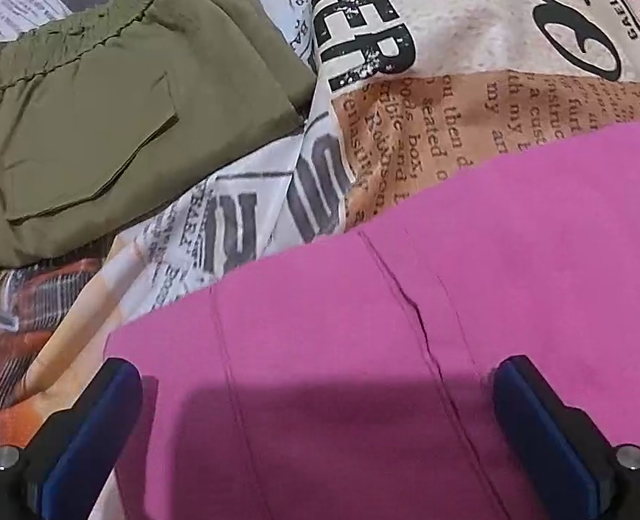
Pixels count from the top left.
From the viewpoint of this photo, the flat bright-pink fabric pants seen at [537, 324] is 12 cm away.
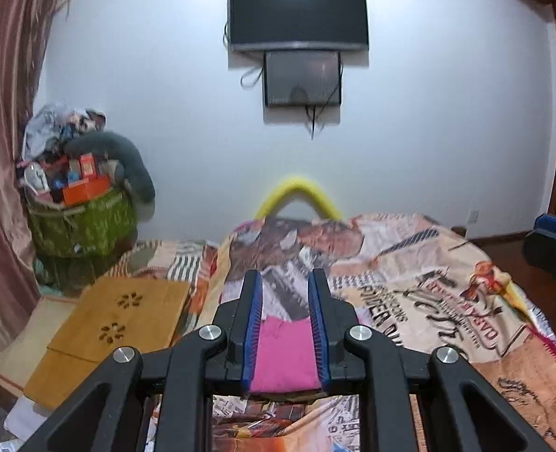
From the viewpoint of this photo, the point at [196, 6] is 119 cm away.
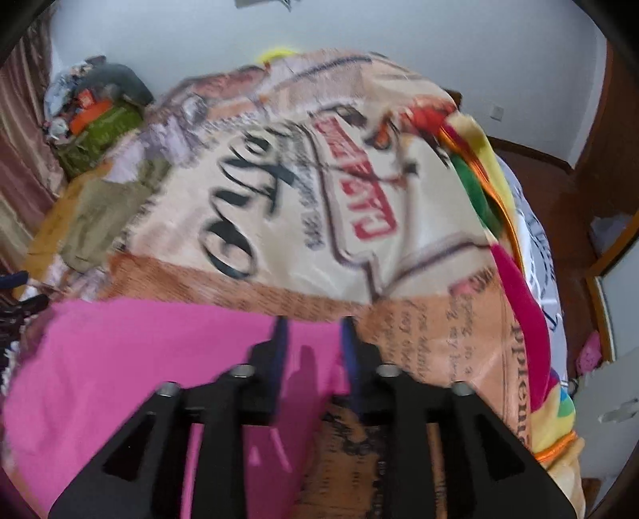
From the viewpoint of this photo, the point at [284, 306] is 19 cm away.
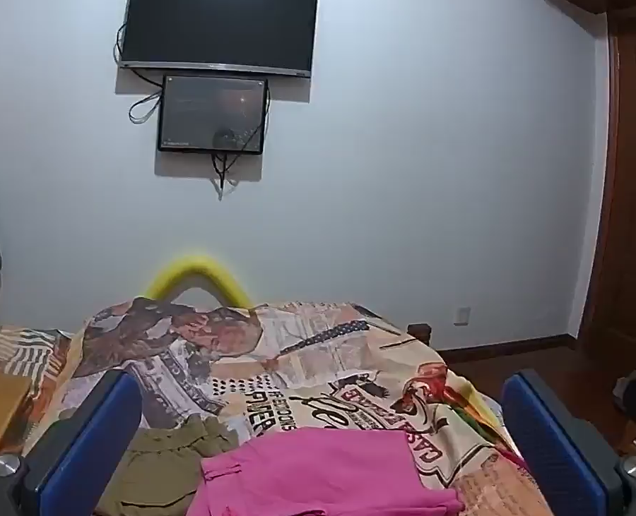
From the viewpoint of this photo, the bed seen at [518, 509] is 48 cm away.
